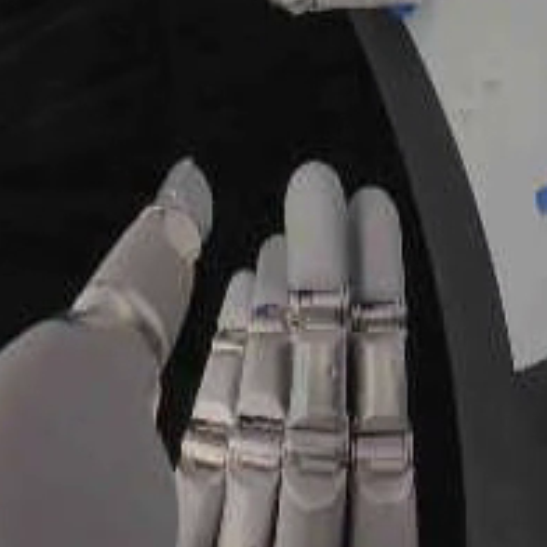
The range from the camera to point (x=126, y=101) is 80.4 cm.
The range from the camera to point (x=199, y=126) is 76.5 cm.
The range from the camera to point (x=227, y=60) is 81.8 cm.
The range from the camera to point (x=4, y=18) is 97.7 cm.
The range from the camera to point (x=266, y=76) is 79.2 cm.
